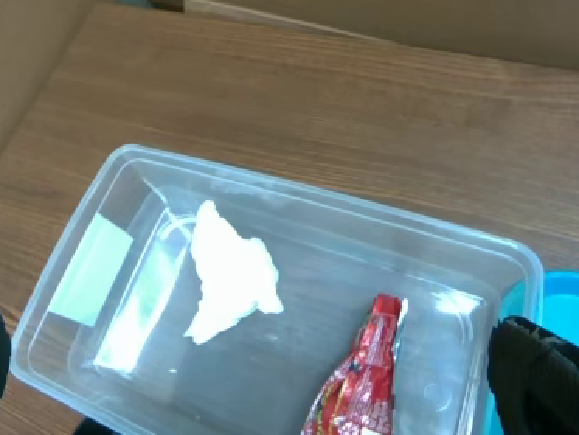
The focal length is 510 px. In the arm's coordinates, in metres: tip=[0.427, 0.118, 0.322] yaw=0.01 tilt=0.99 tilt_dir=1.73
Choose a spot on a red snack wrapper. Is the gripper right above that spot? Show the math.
Red snack wrapper: pixel (351, 407)
Where the gripper would land: (337, 415)
Gap right in the image: about 0.009 m
Gap up in the image: about 0.005 m
Image right, in the arm's axes = (cos(yaw), sin(yaw)) = (cos(0.01), sin(0.01)) = (1.000, 0.010)
Image up, in the arm's axes = (-sin(yaw), cos(yaw)) = (-0.010, 1.000)
Move = gap right * image right + gap up * image up = 0.009 * (1.000, 0.010) + 0.005 * (-0.010, 1.000) = (0.009, 0.005) m
Target = tip + move = (0.427, 0.118) + (0.009, 0.005) = (0.436, 0.123) m
Length of the move = sqrt(0.009^2 + 0.005^2) = 0.010 m
Lined up (within 0.02 m)? 0.010 < 0.02, so yes
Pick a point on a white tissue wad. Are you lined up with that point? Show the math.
White tissue wad: pixel (235, 266)
Where the gripper would land: (337, 415)
Gap right in the image: about -0.071 m
Gap up in the image: about 0.104 m
Image right, in the arm's axes = (cos(yaw), sin(yaw)) = (cos(0.01), sin(0.01)) = (1.000, 0.010)
Image up, in the arm's axes = (-sin(yaw), cos(yaw)) = (-0.010, 1.000)
Move = gap right * image right + gap up * image up = -0.071 * (1.000, 0.010) + 0.104 * (-0.010, 1.000) = (-0.072, 0.103) m
Target = tip + move = (0.427, 0.118) + (-0.072, 0.103) = (0.355, 0.221) m
Length of the move = sqrt((-0.072)^2 + 0.103^2) = 0.126 m
Lined up (within 0.02 m)? 0.126 >= 0.02, so no
